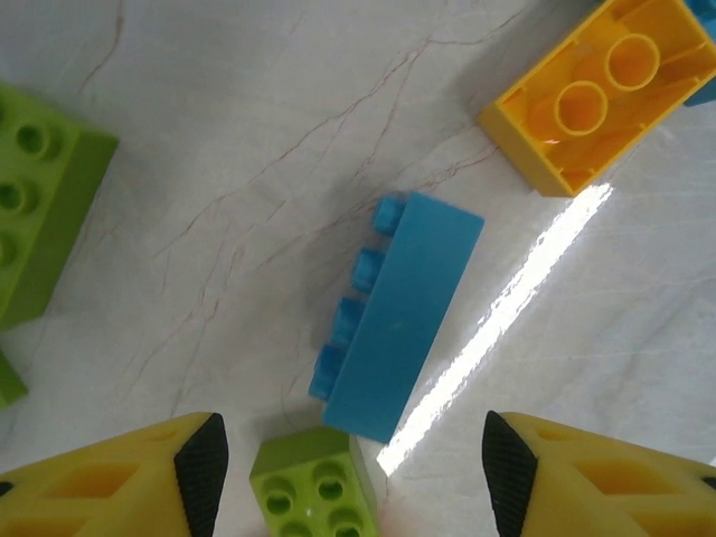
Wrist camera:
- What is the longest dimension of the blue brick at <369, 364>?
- about 2.5 inches
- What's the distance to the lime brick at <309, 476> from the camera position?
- about 5.1 inches
